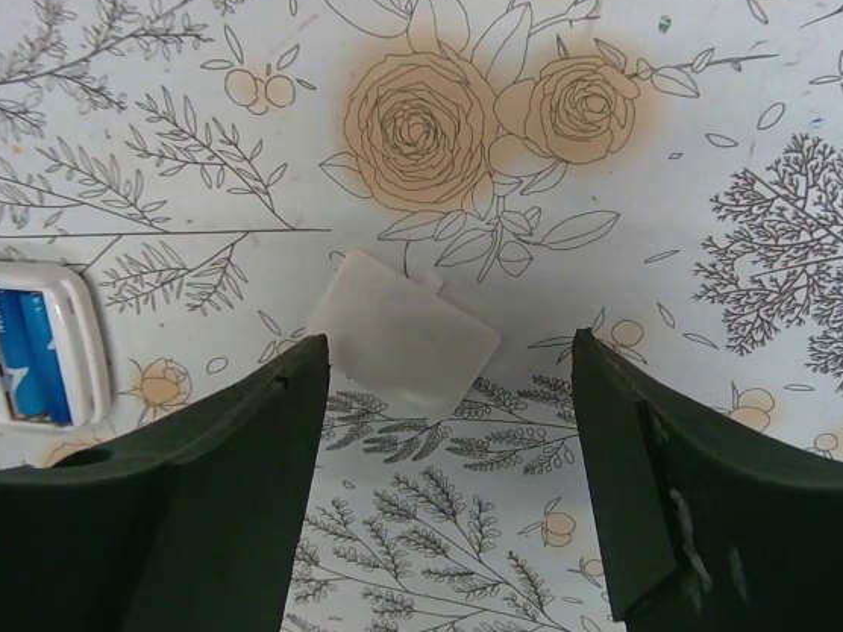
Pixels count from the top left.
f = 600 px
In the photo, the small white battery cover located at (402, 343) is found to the left of the gripper.
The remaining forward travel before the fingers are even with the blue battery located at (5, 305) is 2.2 cm.
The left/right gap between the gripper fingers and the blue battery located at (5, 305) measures 13.0 cm to the left.
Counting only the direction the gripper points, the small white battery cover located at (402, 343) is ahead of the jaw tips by 1.5 cm.
